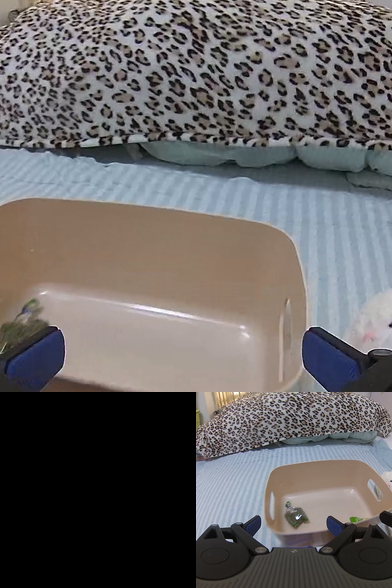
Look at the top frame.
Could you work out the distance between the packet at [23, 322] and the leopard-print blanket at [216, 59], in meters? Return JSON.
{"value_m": 0.494}
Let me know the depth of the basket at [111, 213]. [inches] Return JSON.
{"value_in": 14.0}
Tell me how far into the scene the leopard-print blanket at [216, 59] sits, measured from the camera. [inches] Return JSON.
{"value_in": 23.8}
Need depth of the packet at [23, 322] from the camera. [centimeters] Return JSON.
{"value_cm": 33.4}
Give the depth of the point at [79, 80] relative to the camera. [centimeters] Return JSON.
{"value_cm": 66.2}
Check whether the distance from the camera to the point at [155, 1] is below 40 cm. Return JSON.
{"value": false}
